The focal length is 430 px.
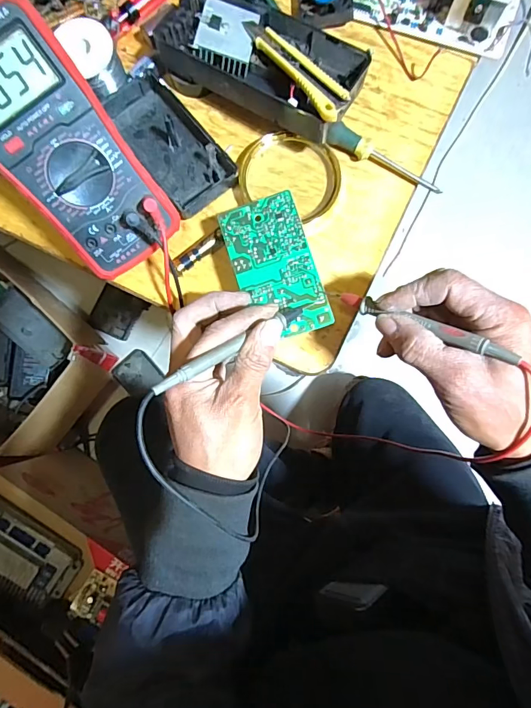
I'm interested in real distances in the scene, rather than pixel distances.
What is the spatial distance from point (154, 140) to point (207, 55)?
3.27 inches

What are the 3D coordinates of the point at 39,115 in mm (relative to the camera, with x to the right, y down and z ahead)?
(-157, -166, 297)

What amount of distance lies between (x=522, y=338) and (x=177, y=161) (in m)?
0.317

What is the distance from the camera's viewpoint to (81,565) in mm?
614

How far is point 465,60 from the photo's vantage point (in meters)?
0.394

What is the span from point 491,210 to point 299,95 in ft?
2.539

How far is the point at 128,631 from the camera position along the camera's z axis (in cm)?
26.7

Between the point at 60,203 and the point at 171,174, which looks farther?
the point at 171,174

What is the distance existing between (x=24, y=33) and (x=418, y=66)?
1.066ft

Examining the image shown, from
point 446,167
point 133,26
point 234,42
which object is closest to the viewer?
point 234,42

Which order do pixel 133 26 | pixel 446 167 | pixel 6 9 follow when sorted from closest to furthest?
1. pixel 6 9
2. pixel 133 26
3. pixel 446 167

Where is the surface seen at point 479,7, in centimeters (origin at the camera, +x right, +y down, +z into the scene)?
(18.0, -29.1, 36.0)

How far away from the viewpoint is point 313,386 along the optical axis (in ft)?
3.005

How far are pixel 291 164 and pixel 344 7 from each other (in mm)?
148

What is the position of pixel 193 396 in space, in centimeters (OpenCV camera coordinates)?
(-4.9, 2.9, 29.0)

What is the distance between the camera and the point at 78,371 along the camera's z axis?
748mm

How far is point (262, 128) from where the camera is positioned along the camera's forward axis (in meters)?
0.396

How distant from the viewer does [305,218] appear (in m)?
0.386

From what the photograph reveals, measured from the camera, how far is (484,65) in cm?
91.6

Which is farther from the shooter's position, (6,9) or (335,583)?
(335,583)

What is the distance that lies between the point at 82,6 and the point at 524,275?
3.047ft

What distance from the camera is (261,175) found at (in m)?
0.388

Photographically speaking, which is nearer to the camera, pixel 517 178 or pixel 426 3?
pixel 426 3
